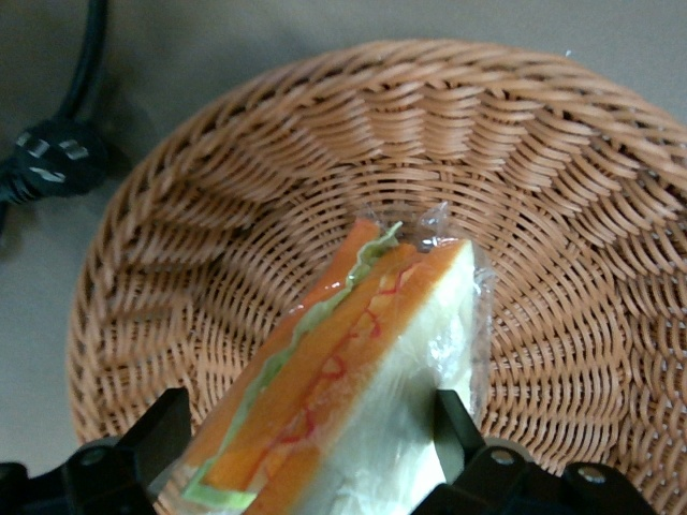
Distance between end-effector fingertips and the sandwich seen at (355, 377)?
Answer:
It's 4.4 cm.
